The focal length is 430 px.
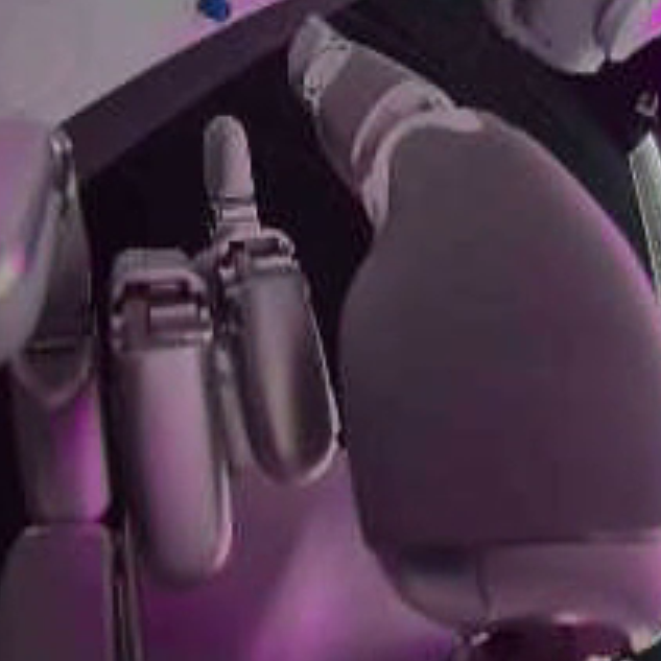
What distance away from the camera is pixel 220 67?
376mm

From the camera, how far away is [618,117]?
2.194 m

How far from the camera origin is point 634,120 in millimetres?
2179

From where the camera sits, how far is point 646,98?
2.077 metres

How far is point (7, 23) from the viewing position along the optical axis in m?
0.130

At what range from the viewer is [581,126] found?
2132mm

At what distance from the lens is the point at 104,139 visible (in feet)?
0.919

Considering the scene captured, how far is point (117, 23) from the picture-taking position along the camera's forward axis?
0.655ft
